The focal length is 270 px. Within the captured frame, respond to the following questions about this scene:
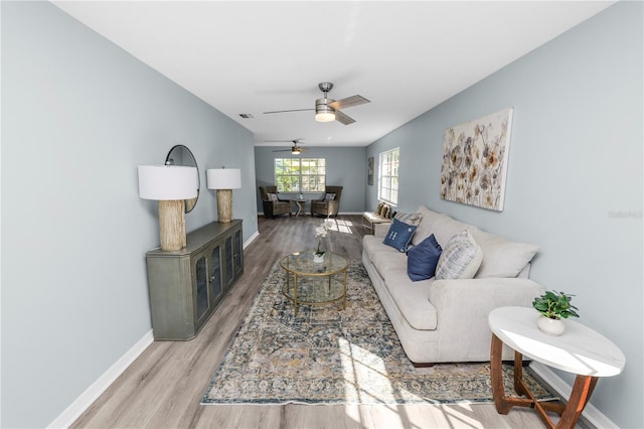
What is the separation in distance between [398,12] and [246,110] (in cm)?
281

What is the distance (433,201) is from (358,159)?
5701 millimetres

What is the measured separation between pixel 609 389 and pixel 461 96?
2.78 metres

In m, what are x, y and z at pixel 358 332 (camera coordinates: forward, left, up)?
(2.48, -0.33, -1.07)

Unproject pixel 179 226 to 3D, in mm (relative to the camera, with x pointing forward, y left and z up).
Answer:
(2352, 1221, -99)

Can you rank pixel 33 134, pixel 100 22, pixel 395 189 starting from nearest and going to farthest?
pixel 33 134
pixel 100 22
pixel 395 189

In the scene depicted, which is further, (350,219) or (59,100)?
(350,219)

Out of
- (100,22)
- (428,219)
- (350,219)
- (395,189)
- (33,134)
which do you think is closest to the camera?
(33,134)

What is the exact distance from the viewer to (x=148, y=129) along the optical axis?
92.3 inches

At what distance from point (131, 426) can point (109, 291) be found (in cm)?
86

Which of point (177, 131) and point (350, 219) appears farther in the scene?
point (350, 219)

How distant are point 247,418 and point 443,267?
1.77 m

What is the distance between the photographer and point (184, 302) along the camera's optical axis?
90.7 inches

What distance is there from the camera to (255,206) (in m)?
6.20

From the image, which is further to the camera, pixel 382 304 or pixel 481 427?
pixel 382 304

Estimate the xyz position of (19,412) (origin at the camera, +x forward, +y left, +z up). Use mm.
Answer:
(1339, 1476, -965)

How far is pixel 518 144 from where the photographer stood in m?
2.24

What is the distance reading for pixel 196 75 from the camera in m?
2.55

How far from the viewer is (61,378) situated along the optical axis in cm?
156

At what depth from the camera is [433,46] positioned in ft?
6.50

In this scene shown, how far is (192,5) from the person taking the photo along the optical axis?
4.94 feet

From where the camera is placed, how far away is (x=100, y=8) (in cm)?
154

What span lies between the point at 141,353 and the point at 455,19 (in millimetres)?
3252
